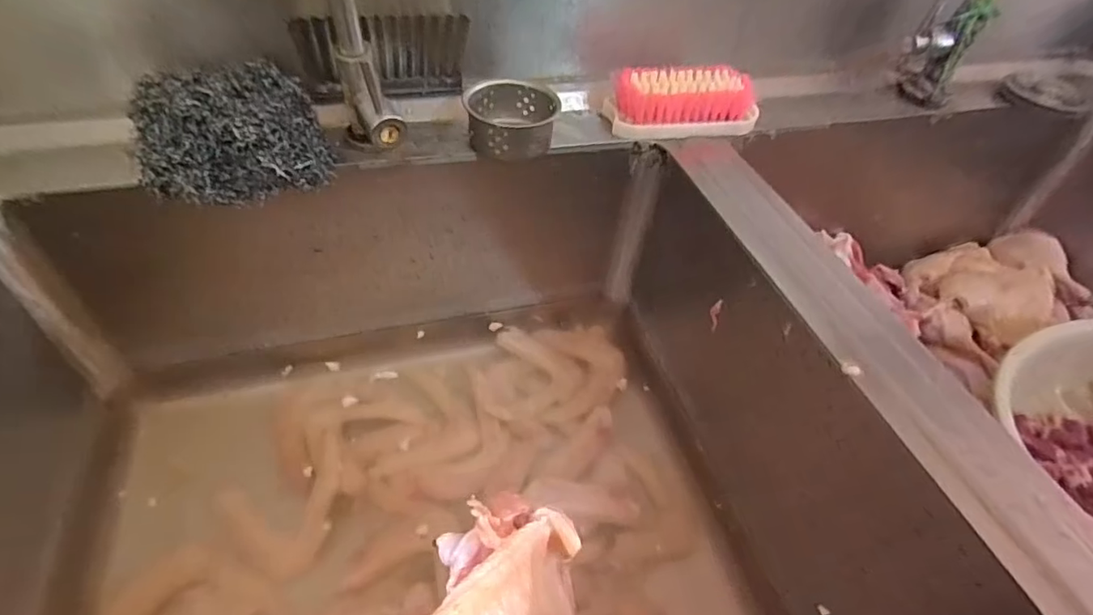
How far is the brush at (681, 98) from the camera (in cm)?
48.9
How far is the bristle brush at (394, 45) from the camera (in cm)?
43.5
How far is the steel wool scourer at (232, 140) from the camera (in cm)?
39.4
